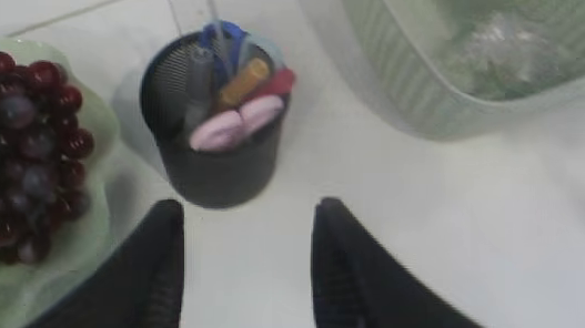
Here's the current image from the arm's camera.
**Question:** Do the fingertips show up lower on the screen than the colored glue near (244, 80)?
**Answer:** yep

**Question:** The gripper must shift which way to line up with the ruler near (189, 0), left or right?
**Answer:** left

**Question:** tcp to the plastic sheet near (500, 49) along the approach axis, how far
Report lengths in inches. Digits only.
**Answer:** 10.8

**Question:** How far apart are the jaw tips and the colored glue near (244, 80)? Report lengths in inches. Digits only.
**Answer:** 6.6

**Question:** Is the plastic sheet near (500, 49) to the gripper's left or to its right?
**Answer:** right

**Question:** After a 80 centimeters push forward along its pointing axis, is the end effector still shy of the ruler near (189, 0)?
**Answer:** nope

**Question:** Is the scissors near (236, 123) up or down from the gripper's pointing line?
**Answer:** down

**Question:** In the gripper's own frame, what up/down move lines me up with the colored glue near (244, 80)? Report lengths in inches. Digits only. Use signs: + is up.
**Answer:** -0.9

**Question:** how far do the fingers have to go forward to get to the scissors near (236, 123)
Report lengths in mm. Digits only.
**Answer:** 144

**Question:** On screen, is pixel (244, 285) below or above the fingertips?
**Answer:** below

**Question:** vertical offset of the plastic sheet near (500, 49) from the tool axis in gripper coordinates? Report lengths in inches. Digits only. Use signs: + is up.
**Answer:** -1.5

